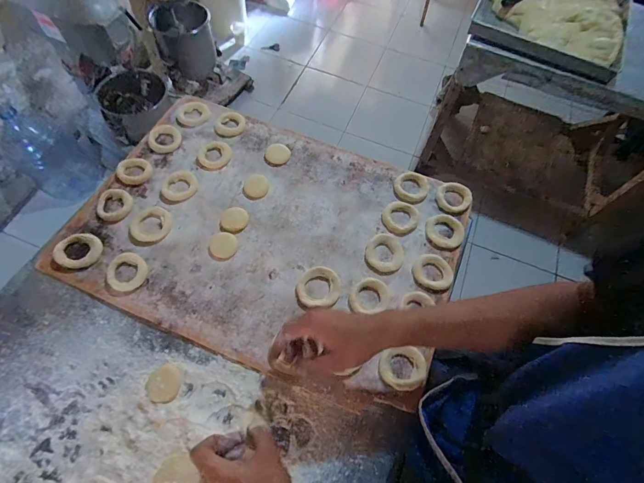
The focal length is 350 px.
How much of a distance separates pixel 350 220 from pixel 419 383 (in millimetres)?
275

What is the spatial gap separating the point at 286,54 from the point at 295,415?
2384 mm

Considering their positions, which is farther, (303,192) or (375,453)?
(303,192)

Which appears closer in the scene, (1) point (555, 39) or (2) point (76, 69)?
(1) point (555, 39)

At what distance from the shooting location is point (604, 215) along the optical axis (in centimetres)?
152.8

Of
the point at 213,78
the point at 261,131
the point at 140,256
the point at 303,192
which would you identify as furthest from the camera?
the point at 213,78

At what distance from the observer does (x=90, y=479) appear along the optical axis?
0.415 metres

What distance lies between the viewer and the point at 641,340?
0.800ft

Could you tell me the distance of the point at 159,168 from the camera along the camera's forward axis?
636 mm

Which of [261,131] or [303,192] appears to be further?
[261,131]

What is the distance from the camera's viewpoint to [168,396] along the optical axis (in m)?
0.473

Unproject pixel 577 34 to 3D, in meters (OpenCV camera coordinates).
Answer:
(0.843, -0.682, 1.149)

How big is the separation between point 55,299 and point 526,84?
4.814 feet

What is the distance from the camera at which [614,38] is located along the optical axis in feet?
3.859

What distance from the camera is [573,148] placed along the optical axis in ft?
5.773

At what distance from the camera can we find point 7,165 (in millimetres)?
1479

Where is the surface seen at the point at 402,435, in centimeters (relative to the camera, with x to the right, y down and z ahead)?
(10.8, 25.9, 46.6)

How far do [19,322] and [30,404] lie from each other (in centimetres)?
12.1

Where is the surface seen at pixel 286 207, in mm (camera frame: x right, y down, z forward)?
(-62, -60, 615)

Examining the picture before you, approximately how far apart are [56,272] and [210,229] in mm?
238

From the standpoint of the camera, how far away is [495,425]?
0.367 metres

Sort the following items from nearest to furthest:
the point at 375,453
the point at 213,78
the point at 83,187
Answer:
1. the point at 375,453
2. the point at 83,187
3. the point at 213,78

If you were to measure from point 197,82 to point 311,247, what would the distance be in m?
1.721
